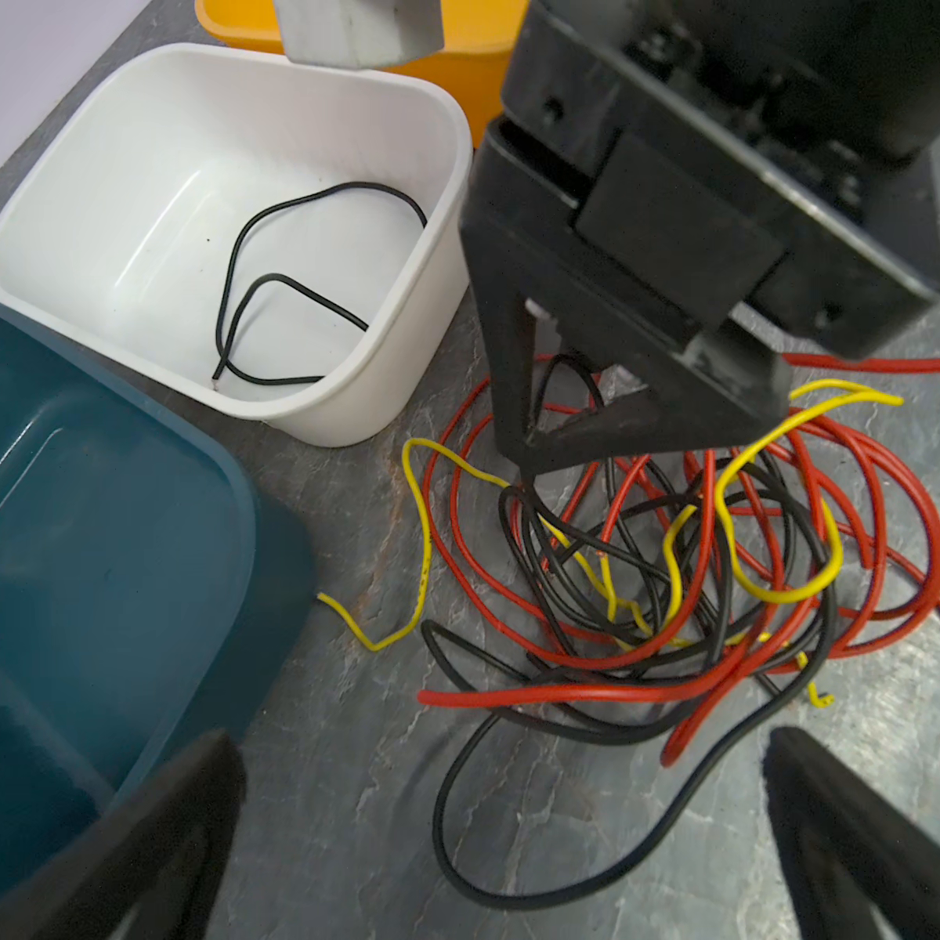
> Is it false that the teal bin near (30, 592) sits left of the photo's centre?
No.
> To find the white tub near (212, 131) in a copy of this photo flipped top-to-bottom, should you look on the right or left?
Left.
